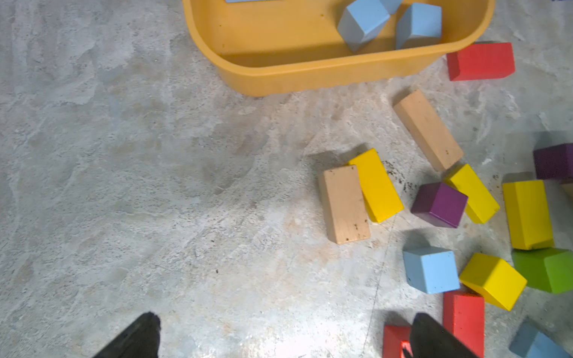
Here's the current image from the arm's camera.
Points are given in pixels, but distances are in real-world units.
A straight line from point x=271, y=62 to point x=290, y=343 would be 24.7 cm long.
The depth of point x=148, y=290 is 22.1 cm.
Depth-wise, of point x=526, y=135 and point x=290, y=343, the nearer is point x=290, y=343.
In camera coordinates, point x=271, y=62 has a depth of 24.9 cm.
The z-distance from the camera to point x=397, y=158 is 25.3 cm.
